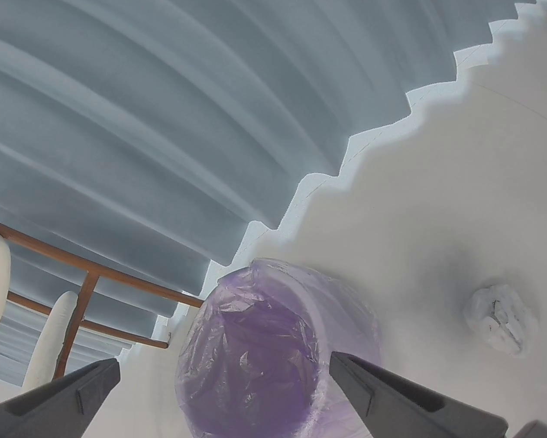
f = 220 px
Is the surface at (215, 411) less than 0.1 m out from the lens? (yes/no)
No.

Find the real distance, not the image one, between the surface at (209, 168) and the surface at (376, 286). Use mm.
Just about 403 mm.

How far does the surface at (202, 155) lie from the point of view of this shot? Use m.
Roughly 0.449 m.

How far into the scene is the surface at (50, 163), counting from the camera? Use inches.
Its depth is about 13.1 in.

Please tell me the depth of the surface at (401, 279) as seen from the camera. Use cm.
It's about 36.9 cm away.

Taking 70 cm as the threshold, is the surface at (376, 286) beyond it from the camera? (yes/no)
No.

